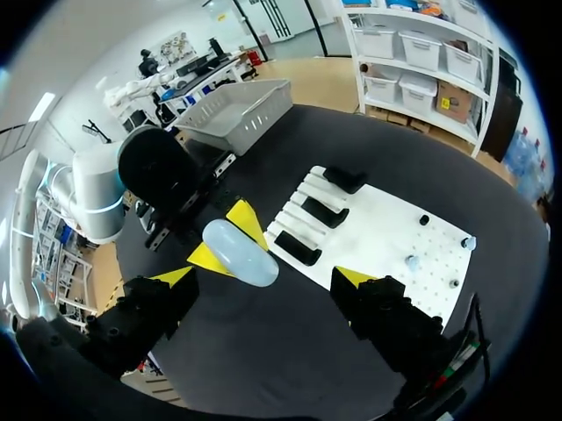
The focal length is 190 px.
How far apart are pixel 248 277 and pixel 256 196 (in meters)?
0.226

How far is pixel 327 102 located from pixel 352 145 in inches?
69.36

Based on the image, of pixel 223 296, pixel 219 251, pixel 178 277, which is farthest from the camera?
pixel 223 296

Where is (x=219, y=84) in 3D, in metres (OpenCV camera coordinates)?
(-1.036, -2.493, 3.170)

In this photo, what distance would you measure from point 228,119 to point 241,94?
107mm

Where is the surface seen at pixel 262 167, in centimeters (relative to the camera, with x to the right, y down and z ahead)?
(-1.4, -7.2, 36.0)

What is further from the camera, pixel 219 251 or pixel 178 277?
pixel 219 251

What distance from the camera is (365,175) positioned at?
0.711ft

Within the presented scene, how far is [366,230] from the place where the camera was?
0.218m

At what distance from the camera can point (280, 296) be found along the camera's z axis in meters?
0.223

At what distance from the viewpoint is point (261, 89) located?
1.565ft

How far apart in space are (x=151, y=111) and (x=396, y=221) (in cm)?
383.9

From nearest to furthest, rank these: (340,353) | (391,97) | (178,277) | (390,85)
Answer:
(178,277) → (340,353) → (390,85) → (391,97)

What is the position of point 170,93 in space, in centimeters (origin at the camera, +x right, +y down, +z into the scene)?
(-114.5, -128.8, 163.7)

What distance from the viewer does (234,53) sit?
324.5 centimetres

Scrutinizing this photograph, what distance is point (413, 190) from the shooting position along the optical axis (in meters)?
0.218

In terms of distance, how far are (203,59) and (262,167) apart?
6.794ft

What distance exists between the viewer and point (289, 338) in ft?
0.616

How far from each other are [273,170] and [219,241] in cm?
25.5

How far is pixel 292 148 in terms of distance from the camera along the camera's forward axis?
359 mm

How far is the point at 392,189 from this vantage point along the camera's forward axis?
0.769 ft

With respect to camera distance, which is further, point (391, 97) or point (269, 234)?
point (391, 97)

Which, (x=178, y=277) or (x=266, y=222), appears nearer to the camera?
(x=178, y=277)
